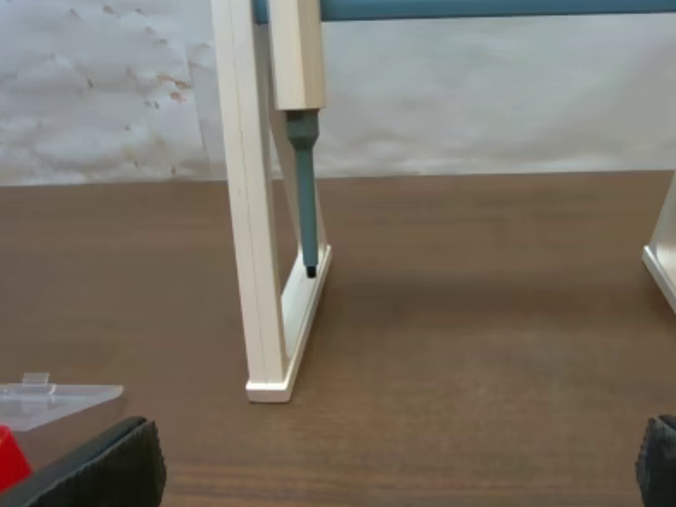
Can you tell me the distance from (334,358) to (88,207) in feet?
1.23

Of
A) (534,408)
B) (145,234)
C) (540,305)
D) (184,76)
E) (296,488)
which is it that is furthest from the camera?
(184,76)

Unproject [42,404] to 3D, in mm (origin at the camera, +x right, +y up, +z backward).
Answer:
(-176, -91, -358)

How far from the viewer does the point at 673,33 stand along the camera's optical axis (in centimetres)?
52.3

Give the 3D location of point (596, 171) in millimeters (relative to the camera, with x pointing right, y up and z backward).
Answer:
(283, 91, -591)

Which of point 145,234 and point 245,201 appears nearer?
point 245,201

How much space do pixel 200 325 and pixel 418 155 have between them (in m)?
0.31

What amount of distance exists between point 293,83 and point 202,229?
1.018ft

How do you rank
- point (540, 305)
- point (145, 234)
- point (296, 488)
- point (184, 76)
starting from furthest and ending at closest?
point (184, 76) → point (145, 234) → point (540, 305) → point (296, 488)

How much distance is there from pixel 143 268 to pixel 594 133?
467 mm

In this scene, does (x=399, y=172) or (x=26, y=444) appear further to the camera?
(x=399, y=172)

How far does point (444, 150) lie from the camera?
608mm

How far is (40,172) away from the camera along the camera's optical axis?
2.237 ft

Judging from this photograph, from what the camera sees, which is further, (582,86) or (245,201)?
(582,86)

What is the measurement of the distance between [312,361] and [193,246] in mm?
205

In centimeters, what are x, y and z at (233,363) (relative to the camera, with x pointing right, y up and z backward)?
(-6.8, -7.3, -38.3)

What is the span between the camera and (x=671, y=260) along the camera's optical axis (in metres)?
0.40

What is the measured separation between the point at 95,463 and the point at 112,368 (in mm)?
330

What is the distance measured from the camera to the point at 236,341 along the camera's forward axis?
0.40 m

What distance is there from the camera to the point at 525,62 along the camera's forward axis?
0.56 metres

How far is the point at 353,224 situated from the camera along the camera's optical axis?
53.9 centimetres

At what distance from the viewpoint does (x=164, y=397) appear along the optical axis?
36.2cm

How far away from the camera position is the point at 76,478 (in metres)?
0.08
